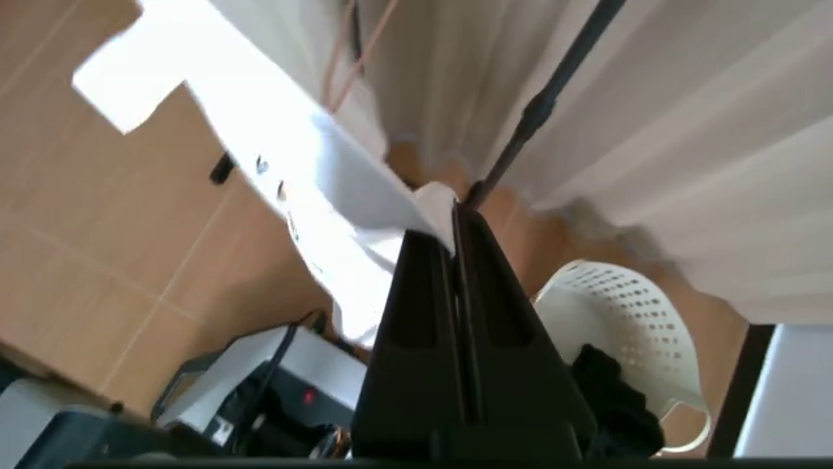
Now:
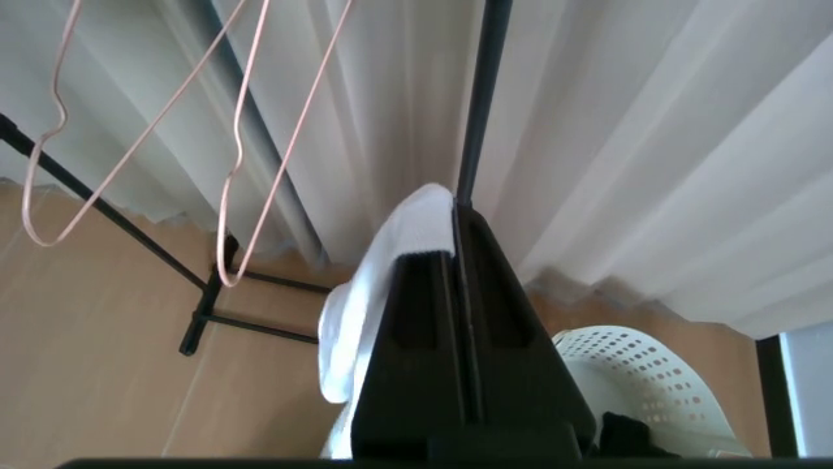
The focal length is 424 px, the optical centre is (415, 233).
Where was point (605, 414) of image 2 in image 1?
[585, 346]
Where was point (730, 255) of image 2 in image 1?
[774, 237]
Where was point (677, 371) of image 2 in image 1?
[670, 327]
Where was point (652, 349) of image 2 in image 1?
[655, 301]
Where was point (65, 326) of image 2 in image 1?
[105, 124]
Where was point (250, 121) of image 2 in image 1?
out of view
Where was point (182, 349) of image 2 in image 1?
[213, 177]
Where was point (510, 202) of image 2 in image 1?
[575, 120]
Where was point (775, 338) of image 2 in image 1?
[770, 326]
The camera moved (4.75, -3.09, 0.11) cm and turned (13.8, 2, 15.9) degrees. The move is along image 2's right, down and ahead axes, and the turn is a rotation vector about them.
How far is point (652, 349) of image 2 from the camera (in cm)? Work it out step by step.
Match in image 1: (655, 301)
Lens distortion: small
Corrected for the turn = (655, 301) rotated by (-13.8, -2, -15.9) degrees = (671, 337)
Shift in x = 671 - 652 = 19 px
Pixels from centre = 671 - 415 = 256 px
Depth = (focal length * move right - pixels from centre * move ahead) / shift = (424 * 4.75 - 256 * 0.11) / 19 = (2014 - 28.16) / 19 = 1985.84 / 19 = 104.5 cm
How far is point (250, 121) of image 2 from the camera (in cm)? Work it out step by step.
Match in image 1: out of view, so can't triangulate
Depth by eye ≈ 79.9 cm
